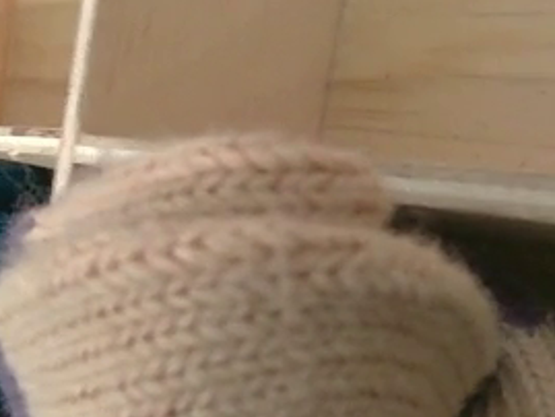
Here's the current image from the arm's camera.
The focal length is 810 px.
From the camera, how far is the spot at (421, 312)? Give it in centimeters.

6.3 cm.

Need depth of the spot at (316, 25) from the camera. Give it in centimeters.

12.2 cm.

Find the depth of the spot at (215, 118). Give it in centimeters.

11.1 cm.

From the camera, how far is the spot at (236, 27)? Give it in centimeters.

11.3 cm.

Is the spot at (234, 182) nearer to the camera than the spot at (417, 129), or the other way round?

The spot at (234, 182).

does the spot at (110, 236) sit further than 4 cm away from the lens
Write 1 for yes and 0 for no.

1

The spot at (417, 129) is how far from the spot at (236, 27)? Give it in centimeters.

2.8 cm.

